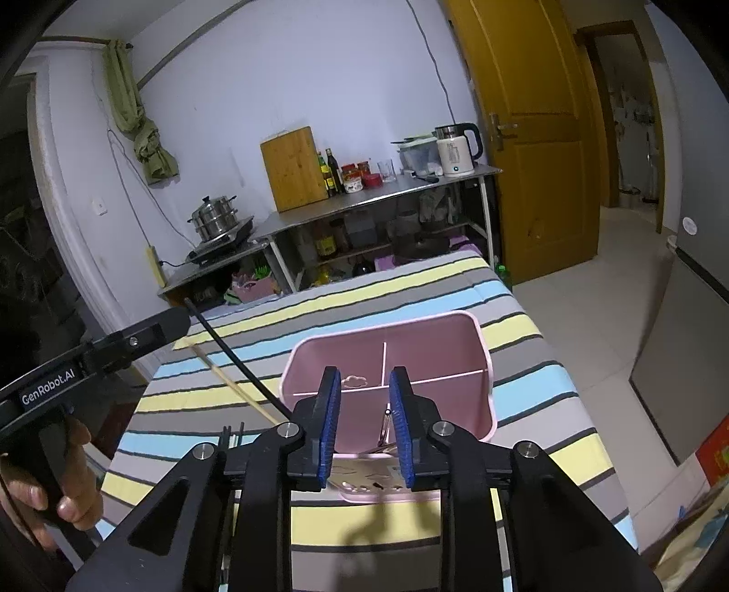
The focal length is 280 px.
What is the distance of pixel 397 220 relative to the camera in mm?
1517

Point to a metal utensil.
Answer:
[386,426]

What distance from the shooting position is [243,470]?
6.5 cm

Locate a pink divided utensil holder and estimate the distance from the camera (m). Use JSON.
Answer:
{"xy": [438, 346], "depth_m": 0.222}

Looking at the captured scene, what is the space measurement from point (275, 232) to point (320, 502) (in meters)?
1.144

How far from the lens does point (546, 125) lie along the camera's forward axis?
100.5 cm

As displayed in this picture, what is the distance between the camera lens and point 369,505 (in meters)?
0.222

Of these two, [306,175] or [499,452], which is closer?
[499,452]

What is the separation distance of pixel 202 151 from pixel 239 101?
0.378m

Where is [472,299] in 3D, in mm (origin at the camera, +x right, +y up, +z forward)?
(180, 9, 435)

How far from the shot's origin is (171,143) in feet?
4.107

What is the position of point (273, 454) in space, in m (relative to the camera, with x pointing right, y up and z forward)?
(-0.024, -0.041, 0.067)

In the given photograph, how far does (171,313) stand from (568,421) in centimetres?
35.1

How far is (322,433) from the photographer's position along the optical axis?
0.263ft

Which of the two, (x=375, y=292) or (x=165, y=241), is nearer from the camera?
(x=375, y=292)

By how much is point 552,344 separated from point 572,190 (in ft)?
3.097

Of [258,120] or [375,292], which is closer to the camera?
[375,292]

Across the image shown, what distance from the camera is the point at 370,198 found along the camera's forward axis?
1.168 metres

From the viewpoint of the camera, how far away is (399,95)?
1.241m
